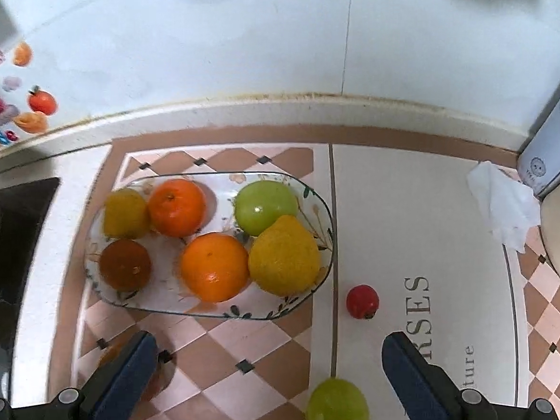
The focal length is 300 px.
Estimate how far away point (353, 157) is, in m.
0.342
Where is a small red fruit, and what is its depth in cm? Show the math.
Location: (361, 302)
Edges: (345, 302), (379, 302)
Span in the image = 379 - 345 = 34 px
Real span ≈ 3.1 cm
Distance from the camera = focal length × real span / span in the image = 300 × 3.1 / 34 = 27.4 cm
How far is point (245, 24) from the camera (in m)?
0.241
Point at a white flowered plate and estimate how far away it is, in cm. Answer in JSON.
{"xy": [165, 295], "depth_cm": 28.5}
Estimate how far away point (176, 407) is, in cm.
25.1
